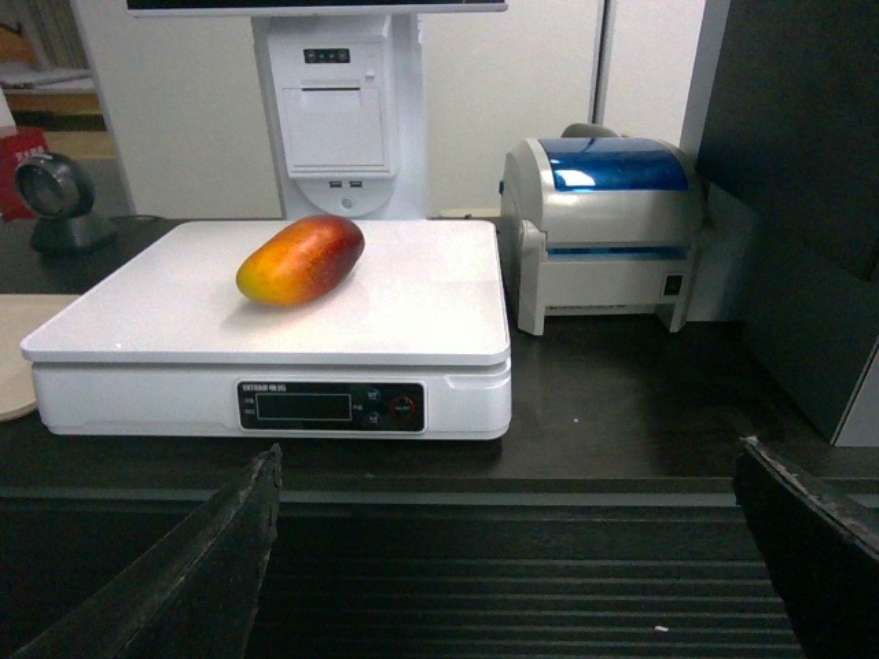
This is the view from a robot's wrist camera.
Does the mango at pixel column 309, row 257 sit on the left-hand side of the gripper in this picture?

yes

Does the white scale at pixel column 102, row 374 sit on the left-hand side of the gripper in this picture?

yes

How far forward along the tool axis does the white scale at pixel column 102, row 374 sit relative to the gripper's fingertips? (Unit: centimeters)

about 24.9 cm

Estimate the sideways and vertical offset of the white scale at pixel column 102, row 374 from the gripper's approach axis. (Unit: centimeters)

left 26.0 cm, down 14.7 cm

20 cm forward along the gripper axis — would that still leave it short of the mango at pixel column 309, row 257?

yes

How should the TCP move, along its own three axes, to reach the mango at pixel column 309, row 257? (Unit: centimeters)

left 11.9 cm, down 8.5 cm, forward 31.8 cm

